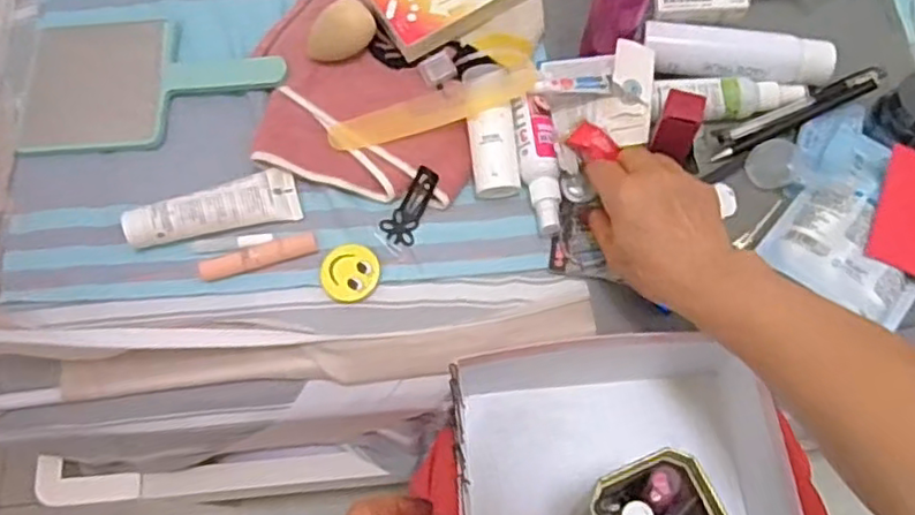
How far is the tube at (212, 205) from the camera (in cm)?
53.0
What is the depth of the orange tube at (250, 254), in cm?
53.3
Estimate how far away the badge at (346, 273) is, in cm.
52.9
